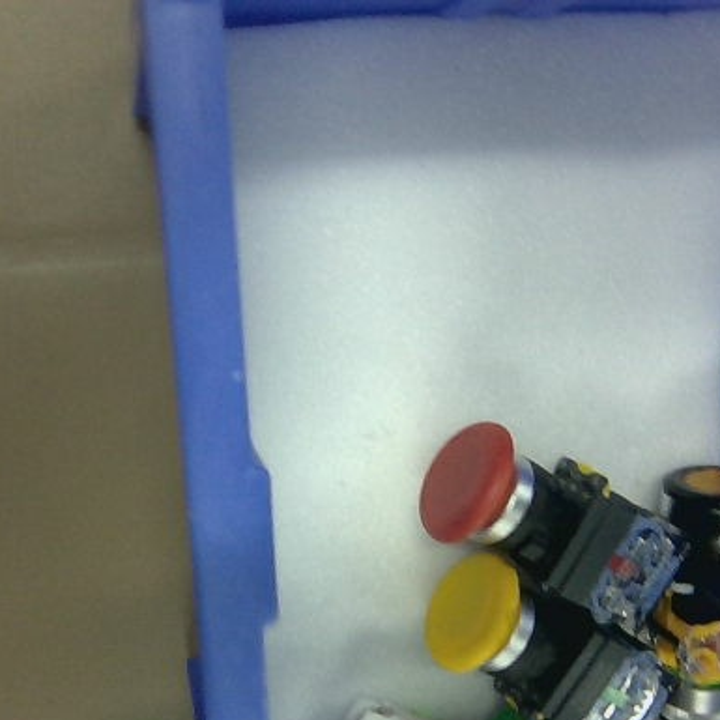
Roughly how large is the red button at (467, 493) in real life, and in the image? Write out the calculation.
Real size ≈ 3.4 cm
Edge pixels: (467, 429), (467, 537)
Size in pixels = 537 - 429 = 108 px
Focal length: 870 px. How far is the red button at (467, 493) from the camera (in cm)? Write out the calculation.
Depth = focal length × real size / size in pixels = 870 × 3.4 / 108 = 27.4 cm
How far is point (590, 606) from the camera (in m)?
0.26
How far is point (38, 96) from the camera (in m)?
0.25
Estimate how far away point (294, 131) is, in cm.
23.8
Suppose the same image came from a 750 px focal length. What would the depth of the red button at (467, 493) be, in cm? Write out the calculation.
Depth = focal length × real size / size in pixels = 750 × 3.4 / 108 = 23.6 cm
